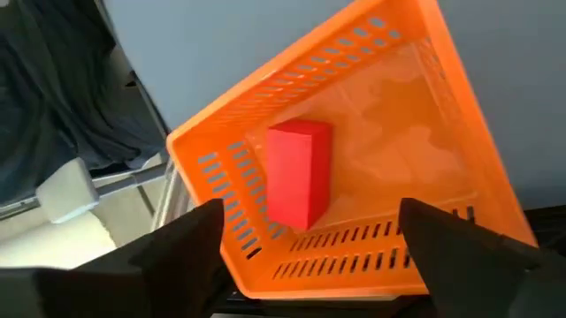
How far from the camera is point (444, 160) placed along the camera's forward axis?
15.4 cm

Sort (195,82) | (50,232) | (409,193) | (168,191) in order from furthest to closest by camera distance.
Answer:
(50,232) → (168,191) → (195,82) → (409,193)

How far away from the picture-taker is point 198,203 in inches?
7.16

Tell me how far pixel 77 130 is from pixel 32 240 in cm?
178.0

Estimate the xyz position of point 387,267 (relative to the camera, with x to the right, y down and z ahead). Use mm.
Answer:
(53, 55, 146)

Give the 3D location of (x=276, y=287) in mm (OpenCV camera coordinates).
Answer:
(-5, 80, 179)

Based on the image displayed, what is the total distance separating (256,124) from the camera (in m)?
0.21

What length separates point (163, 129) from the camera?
267 mm

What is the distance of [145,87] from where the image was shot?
0.853 ft

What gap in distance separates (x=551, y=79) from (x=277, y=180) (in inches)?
5.65

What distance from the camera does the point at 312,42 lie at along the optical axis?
0.368 ft

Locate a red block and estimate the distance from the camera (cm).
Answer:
(299, 172), 17.3 cm

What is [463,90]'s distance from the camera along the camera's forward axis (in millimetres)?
86

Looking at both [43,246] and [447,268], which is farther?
[43,246]

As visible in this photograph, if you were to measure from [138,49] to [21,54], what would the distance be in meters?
0.47

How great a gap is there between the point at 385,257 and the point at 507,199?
7.6 cm

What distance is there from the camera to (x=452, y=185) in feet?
0.51

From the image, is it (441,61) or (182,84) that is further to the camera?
(182,84)
